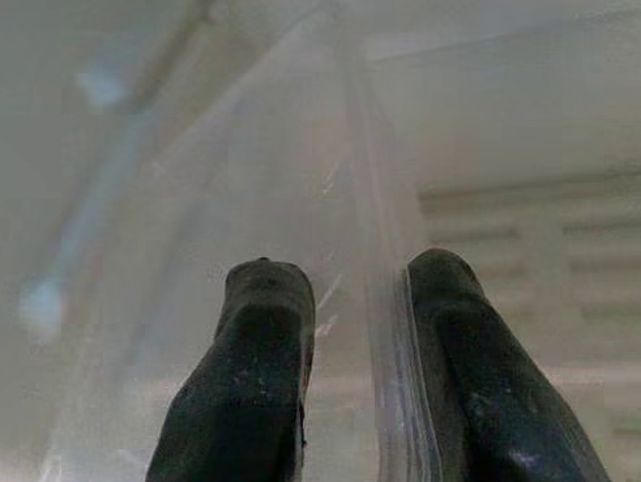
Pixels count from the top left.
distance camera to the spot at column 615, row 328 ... 12.5 inches
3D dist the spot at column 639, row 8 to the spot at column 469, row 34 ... 3.5 inches
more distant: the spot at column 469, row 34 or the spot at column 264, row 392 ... The spot at column 469, row 34
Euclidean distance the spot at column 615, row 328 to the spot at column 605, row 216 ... 3.6 inches
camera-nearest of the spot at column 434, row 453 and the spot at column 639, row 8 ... The spot at column 434, row 453
